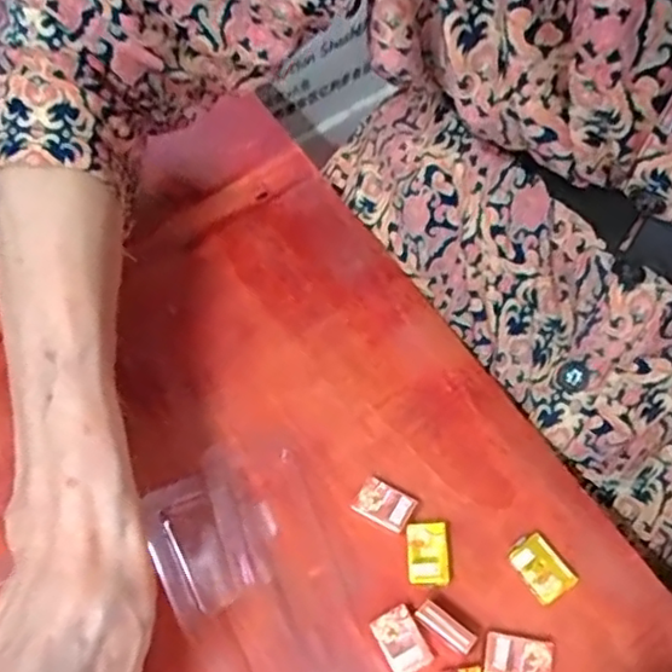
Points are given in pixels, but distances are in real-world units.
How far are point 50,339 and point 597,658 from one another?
0.798 ft

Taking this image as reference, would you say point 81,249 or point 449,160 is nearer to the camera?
point 81,249

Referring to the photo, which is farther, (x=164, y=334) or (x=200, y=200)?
(x=200, y=200)

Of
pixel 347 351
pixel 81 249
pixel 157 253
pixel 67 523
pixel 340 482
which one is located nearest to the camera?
pixel 67 523

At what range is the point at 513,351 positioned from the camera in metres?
0.35

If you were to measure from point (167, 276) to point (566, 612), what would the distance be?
0.25 m

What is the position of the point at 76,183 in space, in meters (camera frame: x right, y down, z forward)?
(-0.099, -0.057, 0.287)

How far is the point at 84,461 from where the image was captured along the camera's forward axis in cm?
24.6

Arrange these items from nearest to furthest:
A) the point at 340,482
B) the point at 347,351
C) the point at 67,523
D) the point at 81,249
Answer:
the point at 67,523 < the point at 81,249 < the point at 340,482 < the point at 347,351

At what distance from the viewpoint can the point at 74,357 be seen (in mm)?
264

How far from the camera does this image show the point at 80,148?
291 millimetres

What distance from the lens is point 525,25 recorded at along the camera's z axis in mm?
250

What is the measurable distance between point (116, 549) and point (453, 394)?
16.4 centimetres

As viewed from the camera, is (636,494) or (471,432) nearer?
(471,432)

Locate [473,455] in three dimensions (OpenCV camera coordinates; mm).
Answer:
(62, 54, 314)

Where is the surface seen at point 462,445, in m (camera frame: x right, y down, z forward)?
(0.057, 0.050, 0.317)

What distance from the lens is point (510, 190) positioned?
1.111 ft

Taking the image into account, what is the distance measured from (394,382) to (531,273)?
0.08 m

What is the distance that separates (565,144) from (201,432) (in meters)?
0.20

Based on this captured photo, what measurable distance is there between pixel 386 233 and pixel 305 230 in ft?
0.15

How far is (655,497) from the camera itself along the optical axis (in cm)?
36.3

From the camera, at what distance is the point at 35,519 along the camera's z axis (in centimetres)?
24.2

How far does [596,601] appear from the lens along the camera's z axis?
279mm
